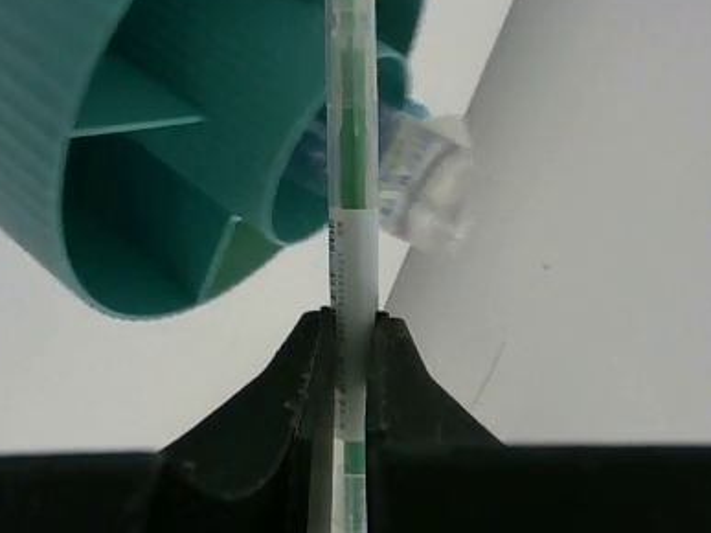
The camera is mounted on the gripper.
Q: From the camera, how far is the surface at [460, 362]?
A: Somewhere near 93.2 centimeters.
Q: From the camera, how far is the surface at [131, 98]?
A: Somewhere near 16.7 centimeters.
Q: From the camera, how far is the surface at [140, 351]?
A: Somewhere near 42.4 centimeters.
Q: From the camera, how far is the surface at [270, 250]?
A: Somewhere near 25.8 centimeters.
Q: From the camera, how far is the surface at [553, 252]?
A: Somewhere near 76.9 centimeters.
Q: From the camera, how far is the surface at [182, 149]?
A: Somewhere near 18.8 centimeters.
